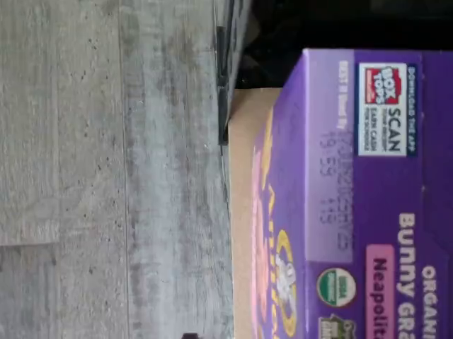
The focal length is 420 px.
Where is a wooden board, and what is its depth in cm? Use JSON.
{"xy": [178, 225], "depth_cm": 38.1}
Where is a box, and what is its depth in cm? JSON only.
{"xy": [350, 203], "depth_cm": 11.2}
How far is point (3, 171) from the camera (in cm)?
37.4
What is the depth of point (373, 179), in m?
0.112
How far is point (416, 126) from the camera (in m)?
0.113
